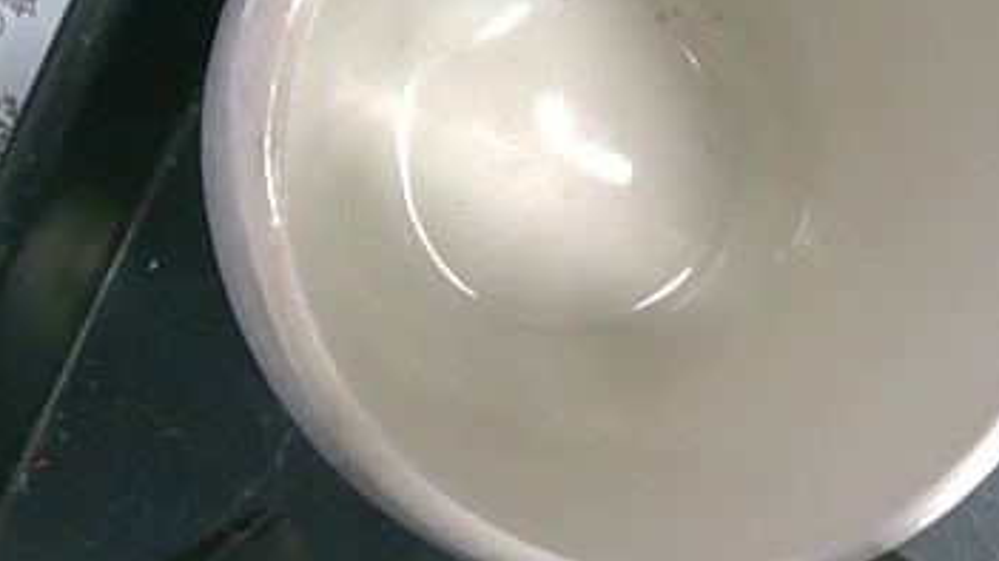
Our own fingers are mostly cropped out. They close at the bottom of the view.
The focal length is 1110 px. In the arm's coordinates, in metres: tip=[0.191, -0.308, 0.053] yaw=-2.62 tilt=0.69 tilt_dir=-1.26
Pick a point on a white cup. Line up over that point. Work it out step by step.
White cup: at (661, 123)
Spot straight below the gripper: (541, 534)
Offset right in the picture ≈ 0.021 m
Offset up in the picture ≈ 0.055 m
Picture right, in the arm's axes = (cos(yaw), sin(yaw)) = (cos(-2.62), sin(-2.62)) = (-0.867, -0.498)
Picture up, in the arm's axes = (-sin(yaw), cos(yaw)) = (0.498, -0.867)
Move = offset right * picture right + offset up * picture up = 0.021 * (-0.867, -0.498) + 0.055 * (0.498, -0.867) = (0.009, -0.058) m
New position = tip + move = (0.191, -0.308) + (0.009, -0.058) = (0.200, -0.366) m
Distance to move = sqrt(0.009^2 + (-0.058)^2) = 0.059 m
Lined up before the move (within 0.02 m)? 0.059 >= 0.02, so no
